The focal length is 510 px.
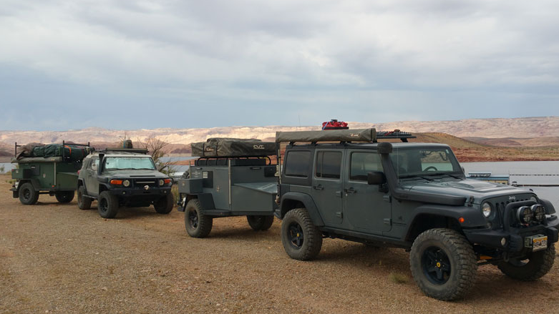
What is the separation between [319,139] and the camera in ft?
26.7

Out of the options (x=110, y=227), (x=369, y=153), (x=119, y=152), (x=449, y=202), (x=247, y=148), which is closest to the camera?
(x=449, y=202)

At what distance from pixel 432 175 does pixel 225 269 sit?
342 centimetres

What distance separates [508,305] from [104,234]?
28.7 ft

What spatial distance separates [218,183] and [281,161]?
1.80m

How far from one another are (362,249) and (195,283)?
3.59 m

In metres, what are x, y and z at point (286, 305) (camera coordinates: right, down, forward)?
(0.09, 1.76, 6.02)

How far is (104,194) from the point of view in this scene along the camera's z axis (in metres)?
15.1

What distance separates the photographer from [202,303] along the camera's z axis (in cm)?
609

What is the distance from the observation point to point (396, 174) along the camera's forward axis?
6.86 m

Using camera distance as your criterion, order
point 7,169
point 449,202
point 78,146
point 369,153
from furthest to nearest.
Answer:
point 7,169 → point 78,146 → point 369,153 → point 449,202

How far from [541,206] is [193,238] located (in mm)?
7272

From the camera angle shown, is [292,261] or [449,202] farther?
[292,261]

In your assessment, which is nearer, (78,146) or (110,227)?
(110,227)

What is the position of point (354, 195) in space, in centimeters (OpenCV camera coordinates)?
(110, 57, 744)

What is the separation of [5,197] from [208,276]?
18849mm

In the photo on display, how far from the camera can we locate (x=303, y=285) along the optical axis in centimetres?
692

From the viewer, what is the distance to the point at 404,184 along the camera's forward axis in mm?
6787

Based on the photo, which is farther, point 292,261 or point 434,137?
point 434,137

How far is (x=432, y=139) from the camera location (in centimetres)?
5625

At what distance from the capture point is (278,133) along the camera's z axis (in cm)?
914

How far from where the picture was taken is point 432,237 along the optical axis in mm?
6143

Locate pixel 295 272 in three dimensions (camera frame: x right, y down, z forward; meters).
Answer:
(0.25, 1.74, 7.68)
